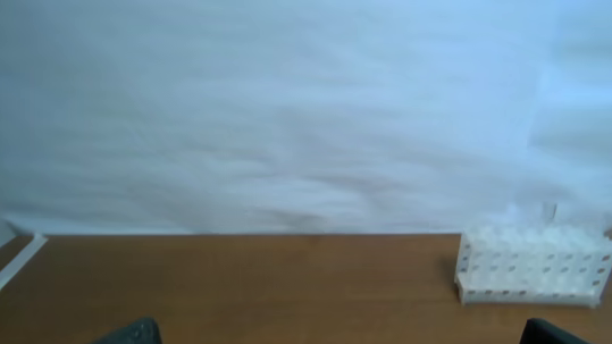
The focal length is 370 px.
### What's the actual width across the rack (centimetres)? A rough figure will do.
10 cm

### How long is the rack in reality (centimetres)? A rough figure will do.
19 cm

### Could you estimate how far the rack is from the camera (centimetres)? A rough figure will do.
46 cm

